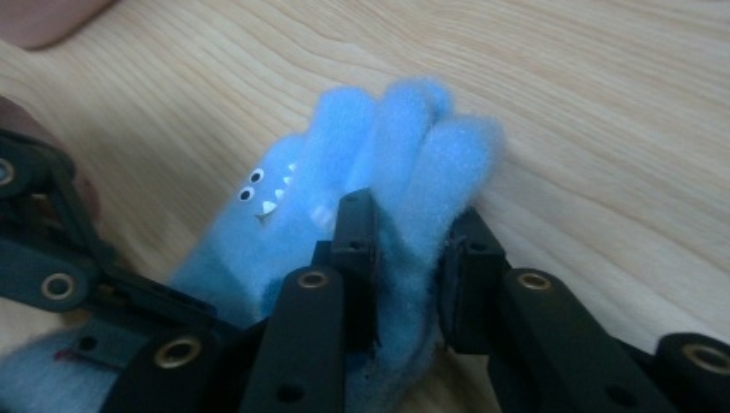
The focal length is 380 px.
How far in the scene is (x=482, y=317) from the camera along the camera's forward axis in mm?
72

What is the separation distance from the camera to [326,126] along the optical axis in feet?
0.32

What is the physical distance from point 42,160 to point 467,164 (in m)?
0.08

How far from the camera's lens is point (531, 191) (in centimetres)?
11.4

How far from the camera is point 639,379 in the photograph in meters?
0.05

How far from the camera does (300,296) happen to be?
0.202ft

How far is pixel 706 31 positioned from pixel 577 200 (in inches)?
3.04

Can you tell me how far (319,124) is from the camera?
9.8 cm

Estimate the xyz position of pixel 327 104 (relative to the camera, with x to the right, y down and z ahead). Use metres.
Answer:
(-0.010, -0.027, 0.099)

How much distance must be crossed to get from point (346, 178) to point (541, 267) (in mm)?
60

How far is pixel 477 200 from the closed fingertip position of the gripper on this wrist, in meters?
0.03

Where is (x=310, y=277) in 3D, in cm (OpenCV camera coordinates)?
(-1.0, 1.3, 6.8)

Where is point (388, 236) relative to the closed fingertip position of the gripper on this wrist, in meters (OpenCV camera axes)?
(-0.004, 0.000, -0.031)

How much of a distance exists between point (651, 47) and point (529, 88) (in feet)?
0.14

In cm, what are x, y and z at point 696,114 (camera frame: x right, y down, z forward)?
(10.1, -2.8, 11.3)

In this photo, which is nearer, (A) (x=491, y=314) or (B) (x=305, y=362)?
(B) (x=305, y=362)

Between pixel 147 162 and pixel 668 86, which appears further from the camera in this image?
pixel 147 162

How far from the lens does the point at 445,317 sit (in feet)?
0.25

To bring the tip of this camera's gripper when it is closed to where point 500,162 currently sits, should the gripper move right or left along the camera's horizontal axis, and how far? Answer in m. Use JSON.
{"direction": "right", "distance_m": 0.035}

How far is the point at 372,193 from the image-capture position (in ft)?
0.29

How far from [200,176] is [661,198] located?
0.499ft

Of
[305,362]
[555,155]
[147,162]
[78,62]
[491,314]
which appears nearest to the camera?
[305,362]

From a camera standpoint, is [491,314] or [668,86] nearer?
[491,314]

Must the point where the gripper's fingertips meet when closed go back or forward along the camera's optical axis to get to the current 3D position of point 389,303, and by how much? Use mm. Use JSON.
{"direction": "back", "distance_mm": 33}

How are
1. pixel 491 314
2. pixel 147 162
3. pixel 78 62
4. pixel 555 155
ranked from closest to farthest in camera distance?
pixel 491 314, pixel 555 155, pixel 147 162, pixel 78 62

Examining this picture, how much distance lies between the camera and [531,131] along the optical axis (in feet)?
0.40

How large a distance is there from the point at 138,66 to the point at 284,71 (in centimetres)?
8.0
